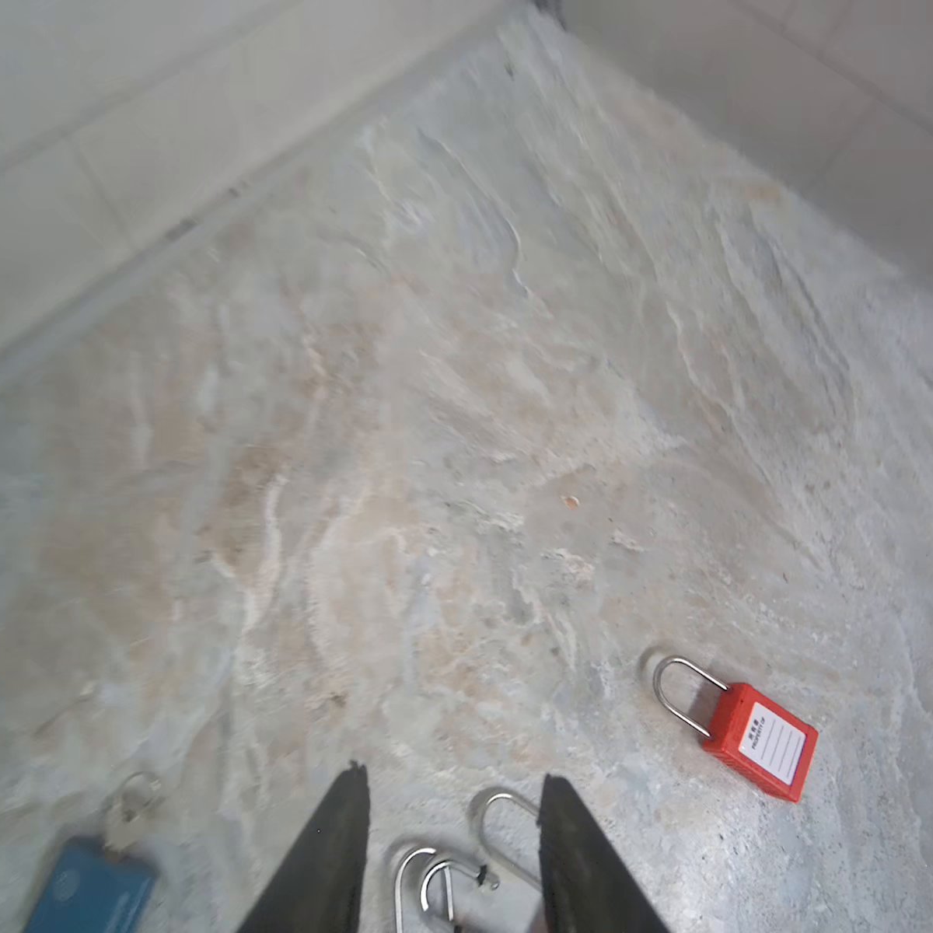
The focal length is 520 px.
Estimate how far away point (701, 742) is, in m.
0.293
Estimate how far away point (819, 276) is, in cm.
41.4
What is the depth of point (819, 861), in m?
0.280
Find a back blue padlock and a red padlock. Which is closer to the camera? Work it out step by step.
Back blue padlock: pixel (97, 892), depth ≈ 23.4 cm
Red padlock: pixel (760, 740), depth ≈ 27.8 cm
Depths: 23.4 < 27.8
Closer: back blue padlock
